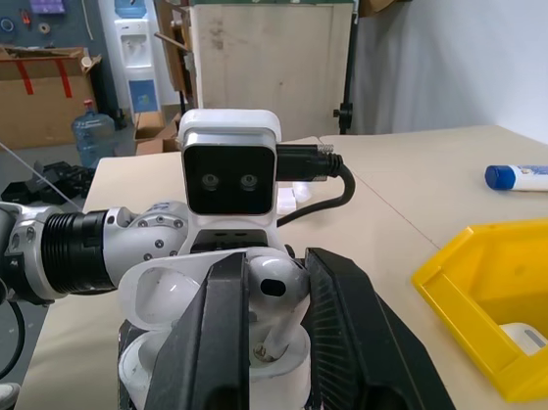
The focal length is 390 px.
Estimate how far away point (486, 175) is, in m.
0.59
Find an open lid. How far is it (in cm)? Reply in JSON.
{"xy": [161, 294], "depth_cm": 11.1}
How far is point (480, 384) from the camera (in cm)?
27.9
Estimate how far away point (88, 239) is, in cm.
24.7
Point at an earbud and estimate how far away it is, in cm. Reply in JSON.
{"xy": [273, 283], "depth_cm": 9.8}
